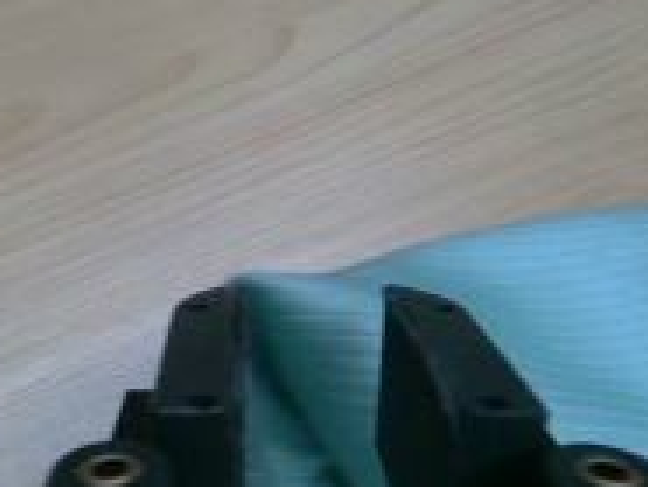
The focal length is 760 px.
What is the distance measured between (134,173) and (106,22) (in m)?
0.057

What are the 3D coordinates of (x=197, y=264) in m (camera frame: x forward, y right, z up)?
(0.178, -0.030, -0.005)

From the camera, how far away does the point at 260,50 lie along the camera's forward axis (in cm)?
22.7

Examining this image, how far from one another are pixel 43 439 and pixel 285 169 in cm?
9.4

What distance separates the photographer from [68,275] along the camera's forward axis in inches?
6.58

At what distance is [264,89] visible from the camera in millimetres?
218

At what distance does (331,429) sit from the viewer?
5.62 inches

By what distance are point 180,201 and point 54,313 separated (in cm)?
4.4

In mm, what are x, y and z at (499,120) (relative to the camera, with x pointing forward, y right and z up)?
(233, 50, 35)

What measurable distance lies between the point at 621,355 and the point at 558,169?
8.2 cm

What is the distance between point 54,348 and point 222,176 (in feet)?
0.209

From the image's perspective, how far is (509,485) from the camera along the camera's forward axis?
7.7 cm

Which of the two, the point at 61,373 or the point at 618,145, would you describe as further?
the point at 618,145

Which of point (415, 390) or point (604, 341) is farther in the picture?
point (604, 341)

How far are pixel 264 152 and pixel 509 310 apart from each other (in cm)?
8.0

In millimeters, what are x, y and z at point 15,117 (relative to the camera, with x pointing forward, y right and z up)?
(190, -79, 32)

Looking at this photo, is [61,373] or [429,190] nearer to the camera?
[61,373]

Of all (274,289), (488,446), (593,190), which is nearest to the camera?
(488,446)

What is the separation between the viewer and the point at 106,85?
0.204 meters

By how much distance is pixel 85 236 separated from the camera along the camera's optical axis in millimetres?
174

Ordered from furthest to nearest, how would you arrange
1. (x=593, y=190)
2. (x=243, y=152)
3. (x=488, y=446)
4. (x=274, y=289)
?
(x=593, y=190) → (x=243, y=152) → (x=274, y=289) → (x=488, y=446)

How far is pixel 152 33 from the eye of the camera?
0.220m

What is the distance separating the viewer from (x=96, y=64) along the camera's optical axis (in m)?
0.208
